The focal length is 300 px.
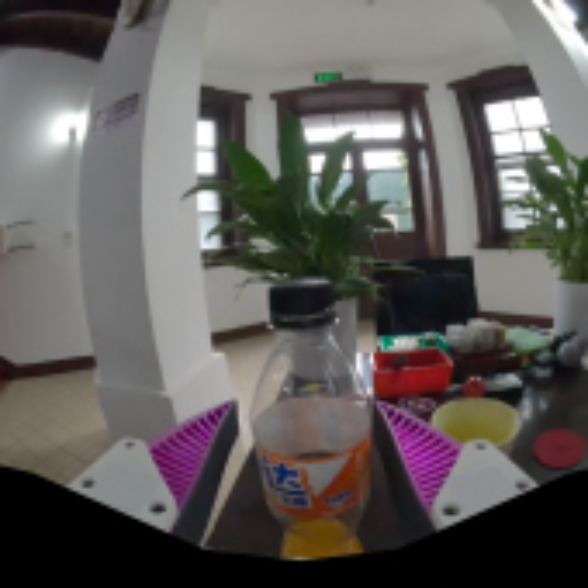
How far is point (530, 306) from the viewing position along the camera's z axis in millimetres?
2481

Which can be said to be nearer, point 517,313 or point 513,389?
point 513,389

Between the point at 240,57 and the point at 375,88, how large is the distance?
167.0 centimetres

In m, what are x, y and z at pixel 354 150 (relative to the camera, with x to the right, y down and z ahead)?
(0.758, -1.814, 3.469)

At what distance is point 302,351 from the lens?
0.381ft

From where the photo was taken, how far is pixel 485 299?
2.97m

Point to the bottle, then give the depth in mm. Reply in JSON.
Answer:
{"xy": [316, 427], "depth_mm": 110}

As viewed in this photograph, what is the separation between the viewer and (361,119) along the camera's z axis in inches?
132.96

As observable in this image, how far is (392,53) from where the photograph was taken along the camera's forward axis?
2.57 meters

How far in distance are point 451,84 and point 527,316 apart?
2876mm

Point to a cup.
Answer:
(562, 351)

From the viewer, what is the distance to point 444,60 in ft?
8.13

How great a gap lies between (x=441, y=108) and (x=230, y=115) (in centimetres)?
265.3

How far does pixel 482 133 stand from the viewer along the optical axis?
8.715ft

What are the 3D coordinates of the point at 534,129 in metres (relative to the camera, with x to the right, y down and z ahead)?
(2.573, -1.748, 2.034)

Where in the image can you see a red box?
(413, 371)

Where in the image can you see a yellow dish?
(475, 423)

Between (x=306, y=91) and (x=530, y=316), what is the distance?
3.70 metres

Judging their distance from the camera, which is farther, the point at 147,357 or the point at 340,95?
the point at 340,95

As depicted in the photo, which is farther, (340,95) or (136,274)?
(340,95)

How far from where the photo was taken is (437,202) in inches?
117.34
